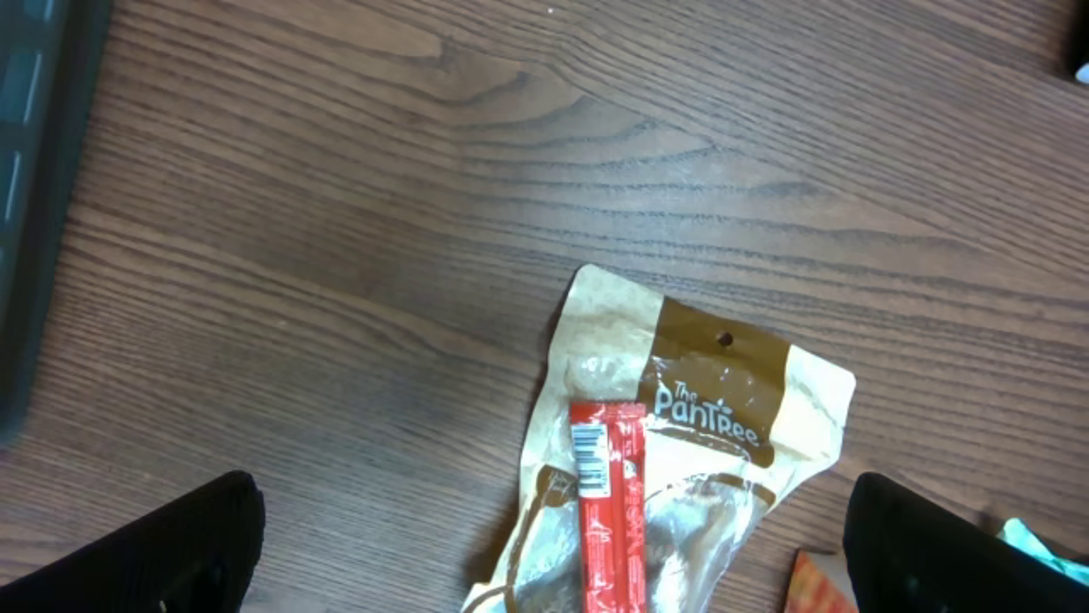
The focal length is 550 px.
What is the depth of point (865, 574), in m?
0.082
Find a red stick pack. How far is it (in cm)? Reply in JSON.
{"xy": [608, 501], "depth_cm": 24.5}
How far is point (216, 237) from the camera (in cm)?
25.1
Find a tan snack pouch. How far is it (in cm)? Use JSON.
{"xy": [715, 409], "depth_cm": 25.2}
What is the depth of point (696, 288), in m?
0.268
